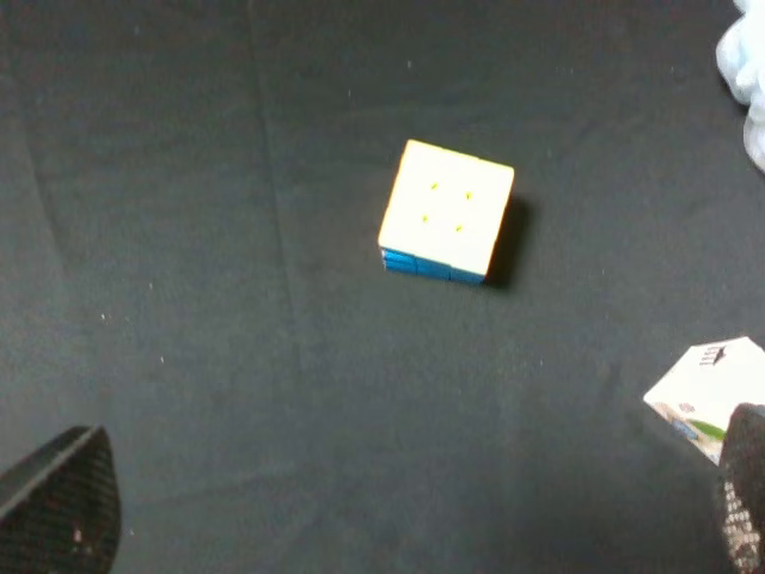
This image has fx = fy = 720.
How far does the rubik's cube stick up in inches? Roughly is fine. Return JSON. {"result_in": 2}
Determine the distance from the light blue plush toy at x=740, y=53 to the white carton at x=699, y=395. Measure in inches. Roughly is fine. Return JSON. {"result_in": 7}
